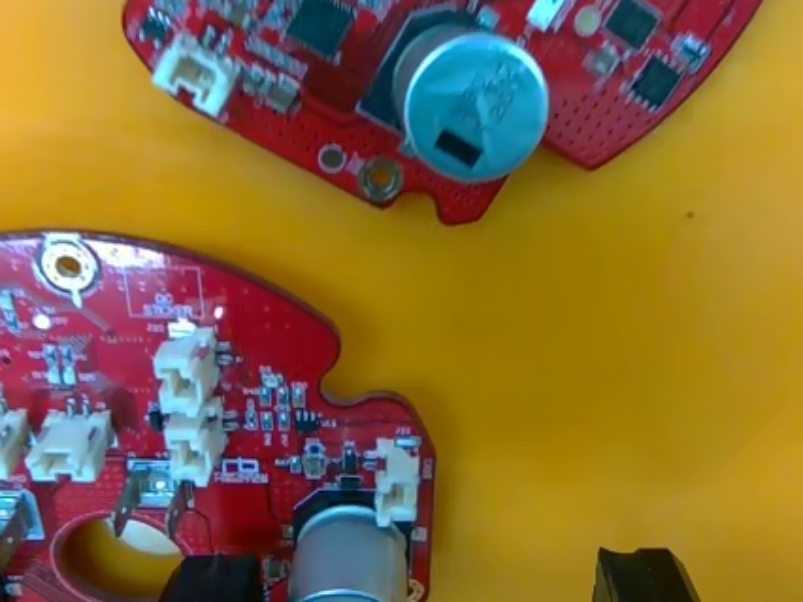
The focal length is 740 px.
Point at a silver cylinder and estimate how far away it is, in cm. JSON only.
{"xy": [347, 589], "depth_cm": 9.2}
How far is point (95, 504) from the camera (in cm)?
10.4
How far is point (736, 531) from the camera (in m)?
0.12
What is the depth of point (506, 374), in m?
0.11
